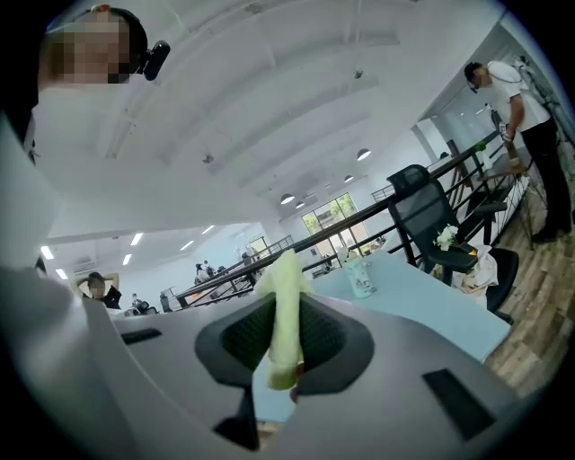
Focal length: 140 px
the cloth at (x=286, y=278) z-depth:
0.10 m
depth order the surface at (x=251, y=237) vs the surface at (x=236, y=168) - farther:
the surface at (x=251, y=237)
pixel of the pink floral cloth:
not found
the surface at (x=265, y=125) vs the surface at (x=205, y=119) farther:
the surface at (x=265, y=125)
